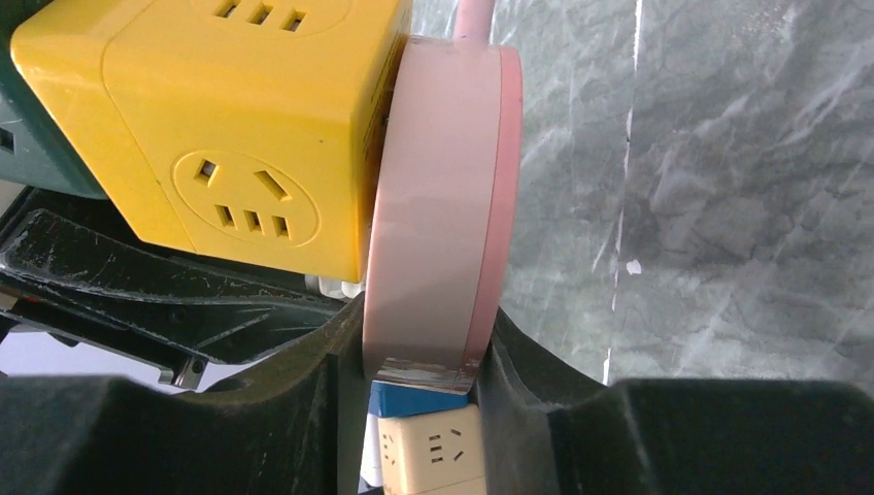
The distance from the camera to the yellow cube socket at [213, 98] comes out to 80 mm.
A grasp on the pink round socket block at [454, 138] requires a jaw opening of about 29 mm.
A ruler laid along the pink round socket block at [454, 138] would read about 90 mm.
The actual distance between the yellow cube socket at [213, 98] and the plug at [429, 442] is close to 246 mm.
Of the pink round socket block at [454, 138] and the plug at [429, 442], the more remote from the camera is the plug.
